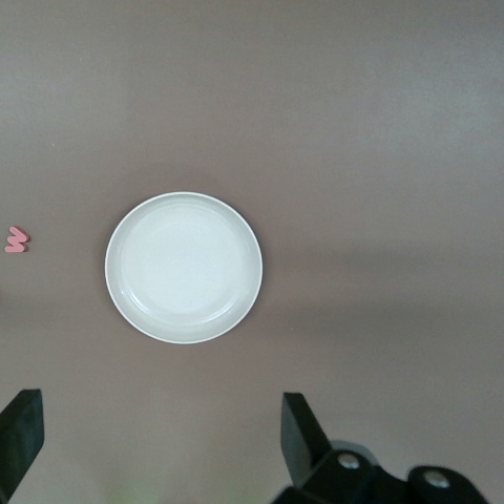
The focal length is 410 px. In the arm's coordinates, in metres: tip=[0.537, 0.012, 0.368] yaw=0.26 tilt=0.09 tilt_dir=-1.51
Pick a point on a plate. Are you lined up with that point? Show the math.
Plate: at (184, 257)
Going straight down, the gripper lands at: (186, 241)
Offset right in the picture ≈ -0.004 m
Offset up in the picture ≈ -0.022 m
Picture right, in the arm's axes = (cos(yaw), sin(yaw)) = (cos(0.26), sin(0.26)) = (0.966, 0.257)
Picture up, in the arm's axes = (-sin(yaw), cos(yaw)) = (-0.257, 0.966)
Move = offset right × picture right + offset up × picture up = -0.004 × (0.966, 0.257) + (-0.022) × (-0.257, 0.966) = (0.002, -0.022) m
Target = tip + move = (0.537, 0.012) + (0.002, -0.022) = (0.539, -0.010) m
Length of the move = √(0.002² + (-0.022)²) = 0.022 m
Lined up (within 0.02 m)? 0.022 ≥ 0.02, so no
